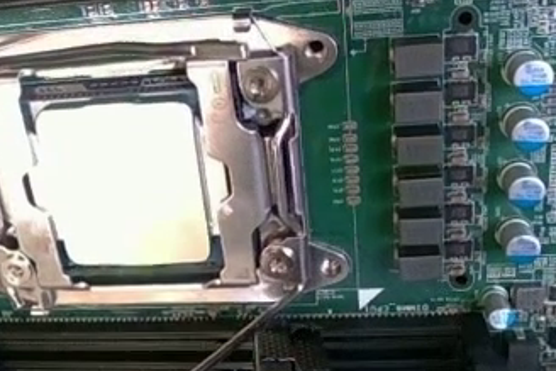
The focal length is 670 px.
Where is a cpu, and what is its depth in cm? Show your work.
Position in the image: (126, 182)
Edges: (33, 189), (206, 180)
Apparent size = sqrt((206 - 33)^2 + (189 - 180)^2) = 173 px
Actual size: about 4.4 cm
Depth = focal length * actual size / apparent size = 670 * 4.4 / 173 = 17.0 cm
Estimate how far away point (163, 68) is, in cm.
15.2
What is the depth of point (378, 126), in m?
0.15
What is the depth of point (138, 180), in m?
0.16
